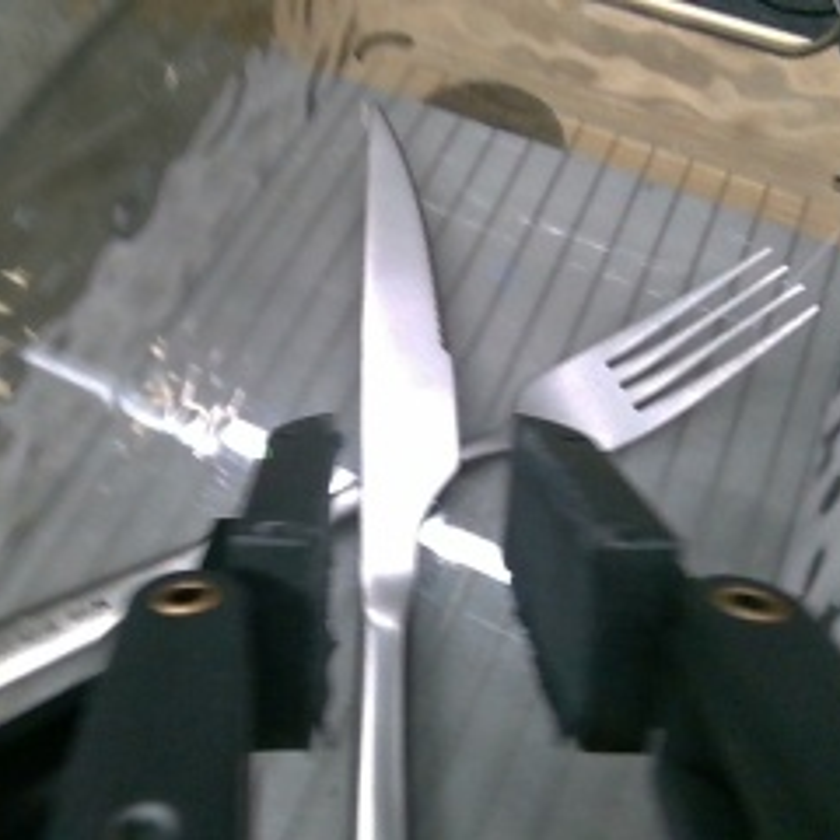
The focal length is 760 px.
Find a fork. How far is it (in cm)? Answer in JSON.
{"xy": [617, 390], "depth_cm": 17.4}
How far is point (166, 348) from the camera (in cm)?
18.3
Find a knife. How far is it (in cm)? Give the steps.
Location: (411, 432)
Opposite edges: (367, 474), (451, 475)
Size in the image = √((451 − 367)² + (475 − 474)²) = 84 px
Real size ≈ 1.8 cm
Distance = focal length × real size ÷ size in the image = 760 × 1.8 ÷ 84 = 16.3 cm
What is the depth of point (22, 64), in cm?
13.4
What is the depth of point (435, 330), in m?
0.175
